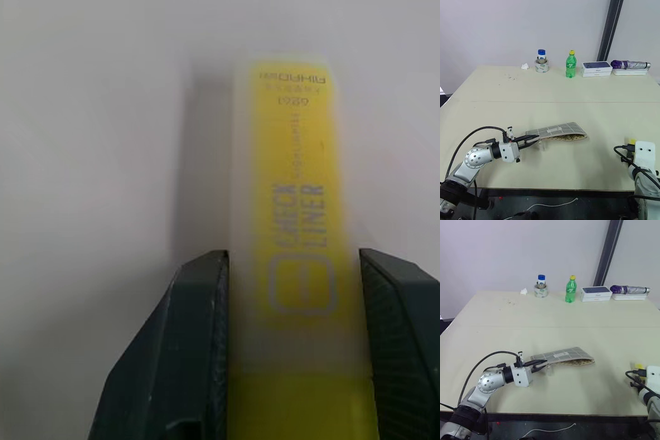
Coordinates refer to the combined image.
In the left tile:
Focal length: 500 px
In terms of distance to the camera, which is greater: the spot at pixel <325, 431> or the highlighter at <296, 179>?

the highlighter at <296, 179>

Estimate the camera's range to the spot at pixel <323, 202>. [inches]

3.7 in

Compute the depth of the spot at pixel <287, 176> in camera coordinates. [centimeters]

9.6 cm

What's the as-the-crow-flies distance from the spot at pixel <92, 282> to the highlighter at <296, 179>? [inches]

1.8 in

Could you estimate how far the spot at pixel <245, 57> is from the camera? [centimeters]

10.9 cm

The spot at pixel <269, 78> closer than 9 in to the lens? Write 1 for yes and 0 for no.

1

